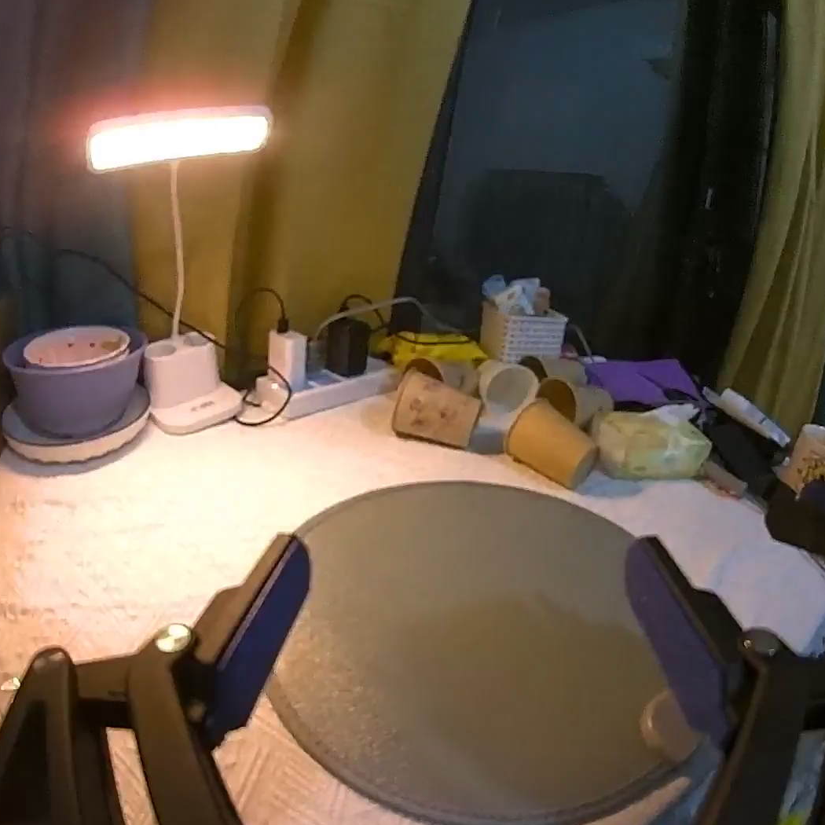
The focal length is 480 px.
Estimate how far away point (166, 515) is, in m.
0.322
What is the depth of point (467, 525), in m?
0.390
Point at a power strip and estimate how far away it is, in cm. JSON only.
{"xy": [324, 390], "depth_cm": 54.5}
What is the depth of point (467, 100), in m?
0.623
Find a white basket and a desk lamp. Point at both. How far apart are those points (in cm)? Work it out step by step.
White basket: at (507, 336), depth ≈ 64.8 cm
Desk lamp: at (188, 394), depth ≈ 47.2 cm
Gap across the image ≈ 37.3 cm
Depth gap = 64.8 - 47.2 = 17.6 cm
Total distance = sqrt(gap across the image^2 + depth gap^2) = sqrt(37.3^2 + 17.6^2) = 41.2 cm
